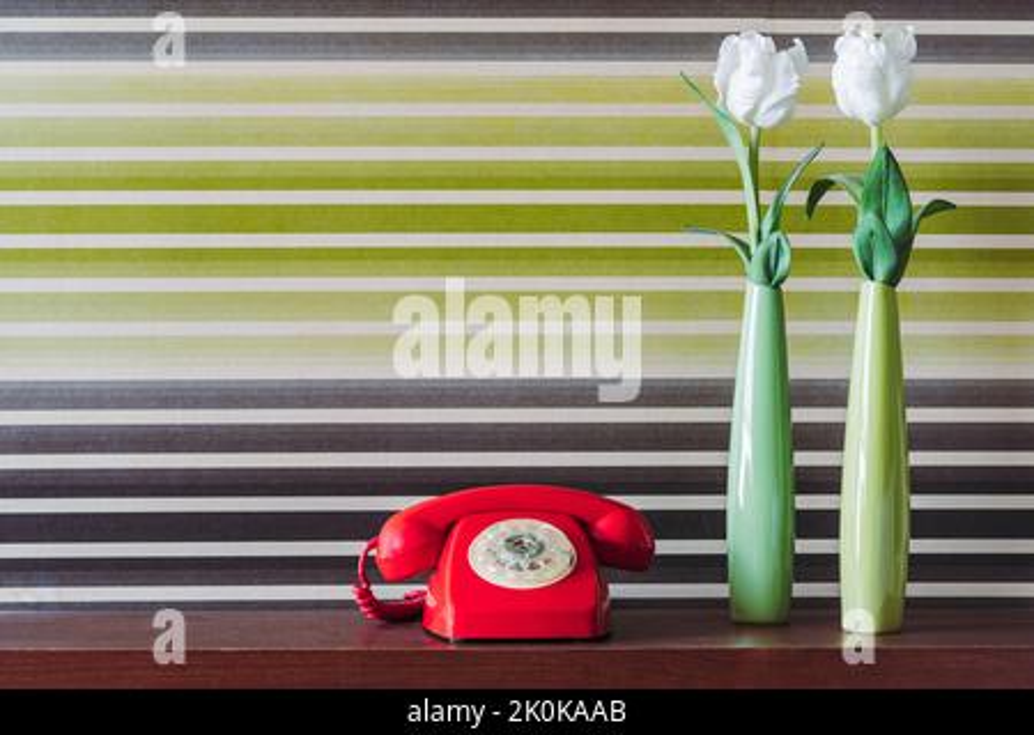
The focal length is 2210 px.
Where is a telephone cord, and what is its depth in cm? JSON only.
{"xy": [384, 605], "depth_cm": 195.8}
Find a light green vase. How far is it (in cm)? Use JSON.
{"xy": [874, 474], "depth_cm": 191.2}
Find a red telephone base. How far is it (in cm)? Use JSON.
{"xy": [515, 607], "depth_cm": 184.1}
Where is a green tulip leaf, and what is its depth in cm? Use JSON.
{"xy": [731, 141], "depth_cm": 200.5}
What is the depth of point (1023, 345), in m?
2.091
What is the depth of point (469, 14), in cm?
209.5
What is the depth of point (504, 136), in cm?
209.6
